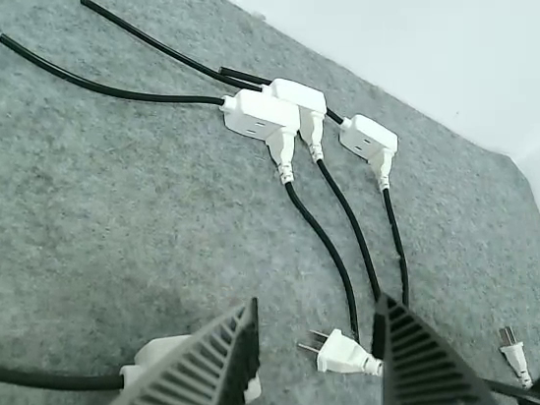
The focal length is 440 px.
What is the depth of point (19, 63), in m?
0.237
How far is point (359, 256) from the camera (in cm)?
33.6
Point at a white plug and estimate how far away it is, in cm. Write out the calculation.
Pixel: (363, 137)
Edge pixels: (361, 157), (391, 132)
Apparent span = sqrt((391 - 361)^2 + (157 - 132)^2) = 39 px
Physical span ≈ 3.6 cm
Depth = focal length * physical span / apparent span = 440 * 3.6 / 39 = 40.6 cm
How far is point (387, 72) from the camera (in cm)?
54.6
